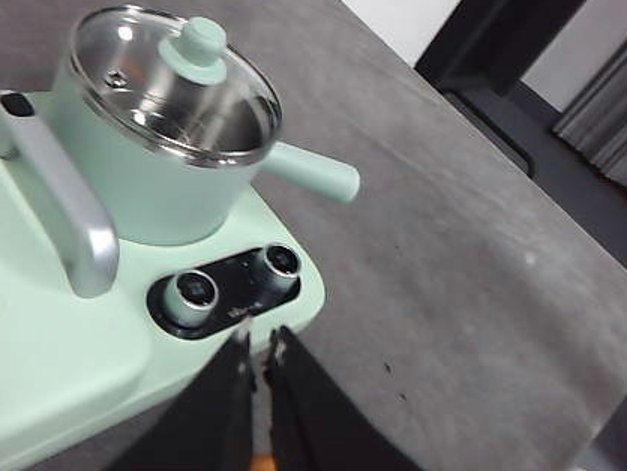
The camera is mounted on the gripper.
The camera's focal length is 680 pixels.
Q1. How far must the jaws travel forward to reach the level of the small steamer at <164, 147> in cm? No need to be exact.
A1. 29

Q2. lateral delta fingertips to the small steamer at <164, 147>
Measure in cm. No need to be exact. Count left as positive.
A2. 6

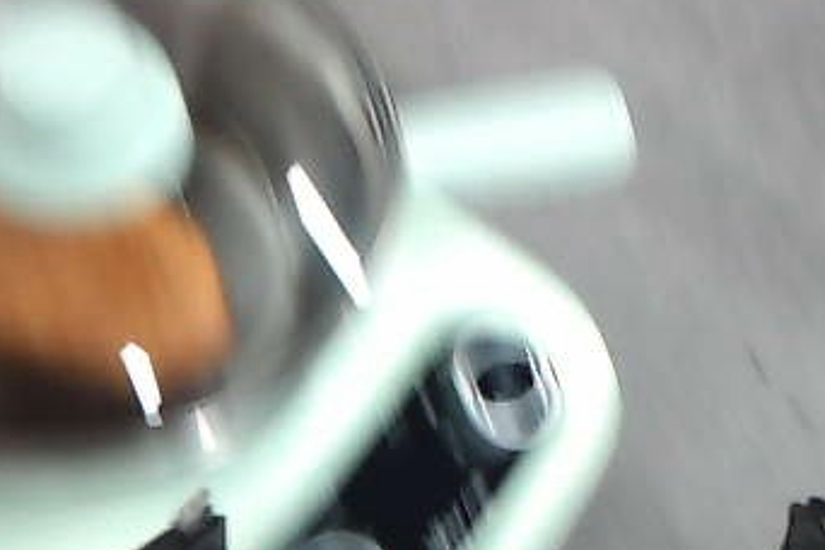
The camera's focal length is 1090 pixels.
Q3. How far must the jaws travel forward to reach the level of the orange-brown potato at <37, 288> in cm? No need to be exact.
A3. 12

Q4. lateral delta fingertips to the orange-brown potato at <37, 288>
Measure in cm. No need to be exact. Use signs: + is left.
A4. 11

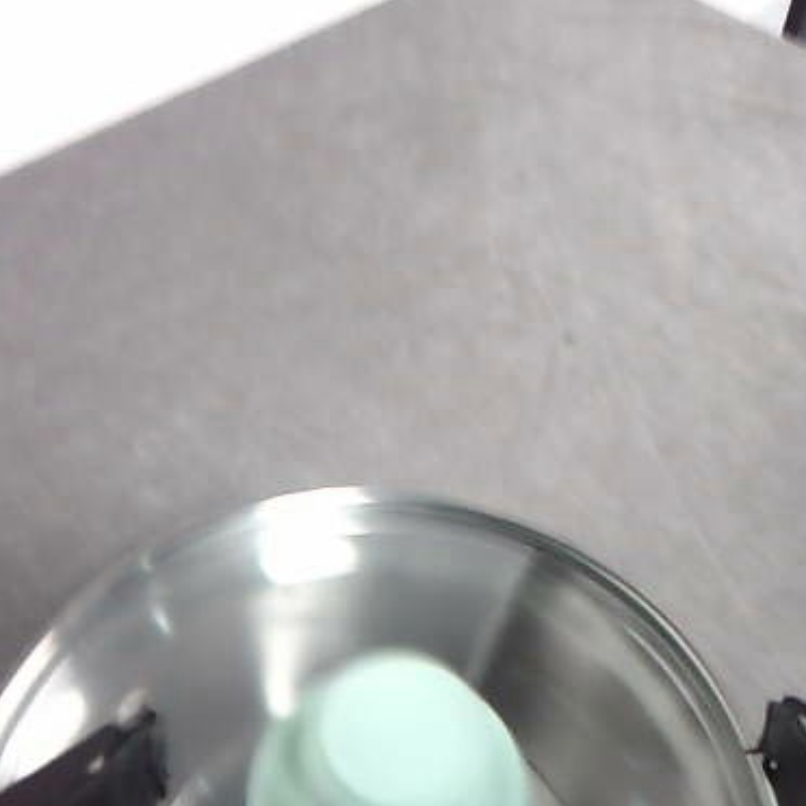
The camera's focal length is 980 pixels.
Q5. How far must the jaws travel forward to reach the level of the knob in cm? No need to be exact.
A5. 2

